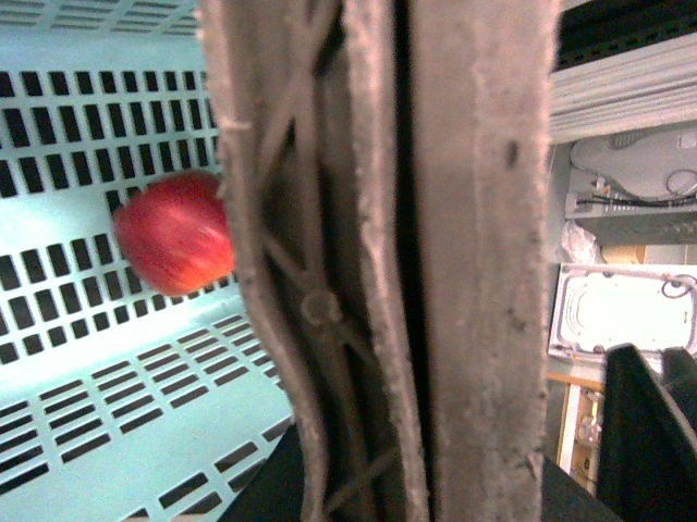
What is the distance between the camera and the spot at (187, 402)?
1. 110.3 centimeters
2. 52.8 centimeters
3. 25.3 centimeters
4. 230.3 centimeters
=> 3
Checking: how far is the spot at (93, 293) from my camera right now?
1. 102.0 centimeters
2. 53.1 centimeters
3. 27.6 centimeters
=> 3
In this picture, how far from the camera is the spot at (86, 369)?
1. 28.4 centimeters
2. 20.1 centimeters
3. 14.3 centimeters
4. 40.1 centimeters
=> 1
